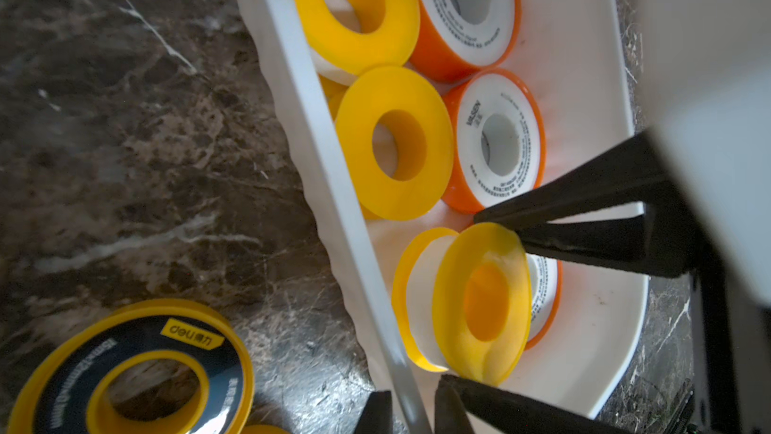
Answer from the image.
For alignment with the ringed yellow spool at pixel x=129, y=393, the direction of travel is left.
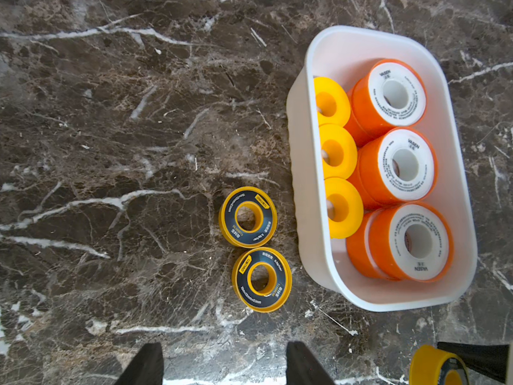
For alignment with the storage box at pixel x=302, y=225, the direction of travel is right.
